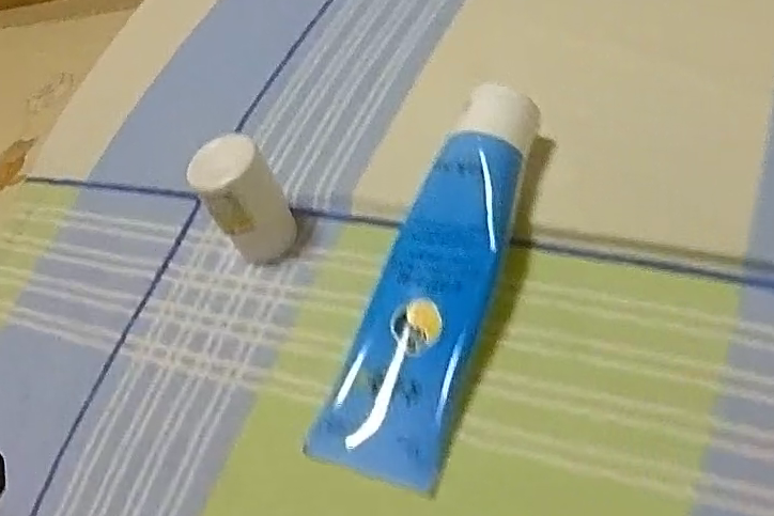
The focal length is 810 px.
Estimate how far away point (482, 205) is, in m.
0.26
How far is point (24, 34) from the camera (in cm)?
103.1
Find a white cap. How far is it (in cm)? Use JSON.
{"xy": [502, 115], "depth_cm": 26.7}
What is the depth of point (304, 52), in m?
0.35
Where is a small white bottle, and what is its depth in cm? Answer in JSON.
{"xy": [243, 200], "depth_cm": 27.2}
